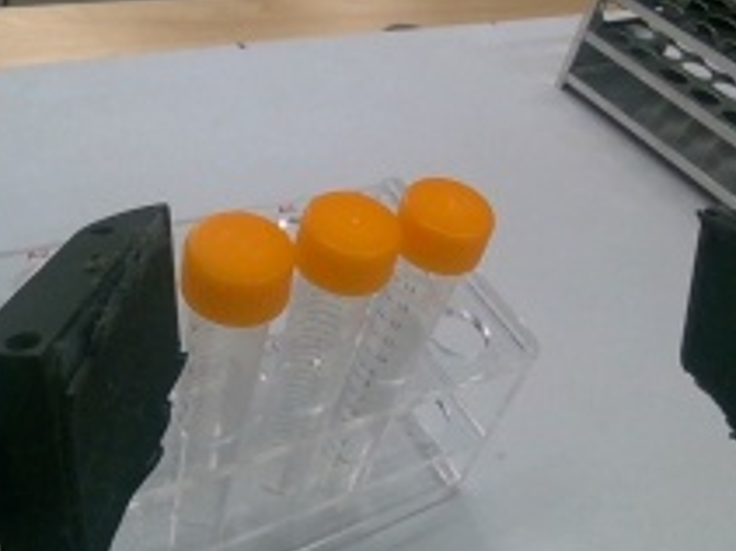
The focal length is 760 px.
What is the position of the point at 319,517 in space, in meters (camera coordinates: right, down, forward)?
(-0.015, 0.075, 0.238)

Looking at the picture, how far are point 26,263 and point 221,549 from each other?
0.323ft

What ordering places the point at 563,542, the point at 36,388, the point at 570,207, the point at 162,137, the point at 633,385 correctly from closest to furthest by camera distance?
the point at 36,388 < the point at 563,542 < the point at 633,385 < the point at 162,137 < the point at 570,207

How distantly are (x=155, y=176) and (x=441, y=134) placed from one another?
0.16 metres

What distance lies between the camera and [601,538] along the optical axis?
0.26 metres

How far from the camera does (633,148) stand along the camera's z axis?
45.0 cm

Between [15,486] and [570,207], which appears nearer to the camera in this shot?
[15,486]

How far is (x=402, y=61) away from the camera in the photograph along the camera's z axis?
0.47m

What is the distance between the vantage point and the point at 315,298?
15.5 centimetres

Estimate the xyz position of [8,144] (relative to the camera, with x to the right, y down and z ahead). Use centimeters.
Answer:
(-15.9, -5.8, 32.9)

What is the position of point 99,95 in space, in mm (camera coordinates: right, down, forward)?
(-133, -89, 370)

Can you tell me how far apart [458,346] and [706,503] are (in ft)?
0.44

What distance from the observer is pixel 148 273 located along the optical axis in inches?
3.36

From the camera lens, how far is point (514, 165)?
408mm

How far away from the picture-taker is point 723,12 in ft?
1.45

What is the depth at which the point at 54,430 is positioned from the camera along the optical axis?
67mm

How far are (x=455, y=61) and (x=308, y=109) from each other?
0.13 m

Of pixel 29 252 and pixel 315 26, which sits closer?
pixel 29 252

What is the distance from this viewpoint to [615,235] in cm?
38.4

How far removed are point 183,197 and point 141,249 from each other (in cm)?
25.2

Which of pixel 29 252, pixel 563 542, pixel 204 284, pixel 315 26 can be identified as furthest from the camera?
pixel 315 26

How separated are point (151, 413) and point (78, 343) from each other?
0.02 meters

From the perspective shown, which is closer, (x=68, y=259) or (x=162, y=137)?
(x=68, y=259)
